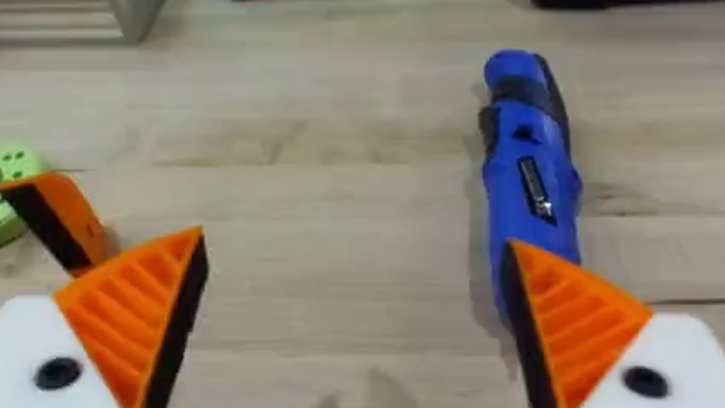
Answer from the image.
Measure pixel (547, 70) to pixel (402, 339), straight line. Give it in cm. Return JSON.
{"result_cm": 20.8}
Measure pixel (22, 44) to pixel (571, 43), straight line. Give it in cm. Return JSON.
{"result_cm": 46.2}
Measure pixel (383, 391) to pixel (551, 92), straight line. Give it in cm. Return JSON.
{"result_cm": 21.6}
